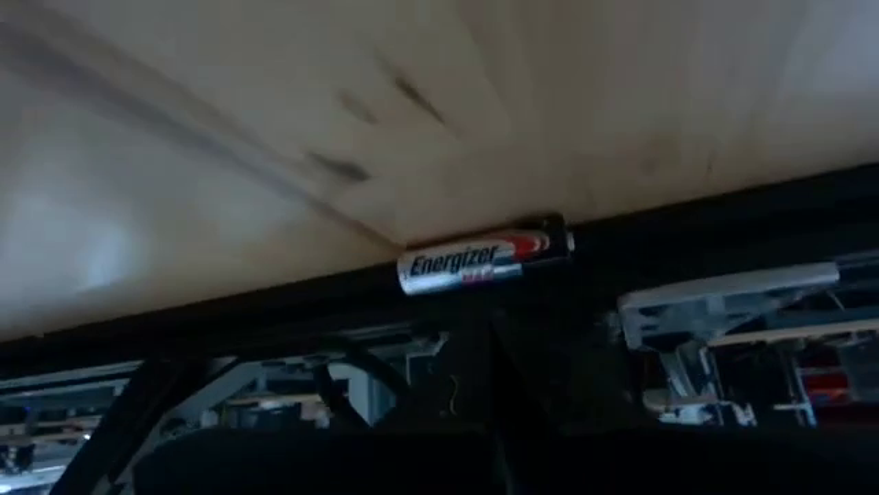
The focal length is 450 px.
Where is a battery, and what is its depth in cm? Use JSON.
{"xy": [486, 259], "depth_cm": 12.2}
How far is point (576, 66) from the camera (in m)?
0.067
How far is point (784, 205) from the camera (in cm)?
10.8
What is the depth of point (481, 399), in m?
0.064
